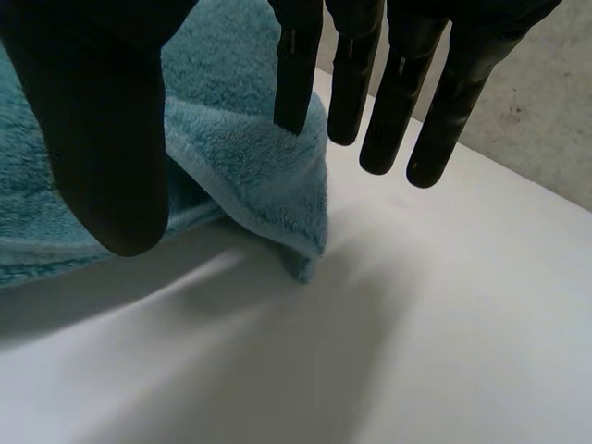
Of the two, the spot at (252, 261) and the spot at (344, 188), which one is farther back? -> the spot at (344, 188)
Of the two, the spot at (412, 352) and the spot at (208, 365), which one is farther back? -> the spot at (412, 352)
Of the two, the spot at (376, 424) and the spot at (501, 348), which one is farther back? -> the spot at (501, 348)
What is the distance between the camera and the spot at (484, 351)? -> 10.7 inches
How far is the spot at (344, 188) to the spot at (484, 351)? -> 7.3 inches
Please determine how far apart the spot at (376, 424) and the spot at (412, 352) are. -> 2.3 inches
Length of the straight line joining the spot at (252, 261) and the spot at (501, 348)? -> 8.0 inches
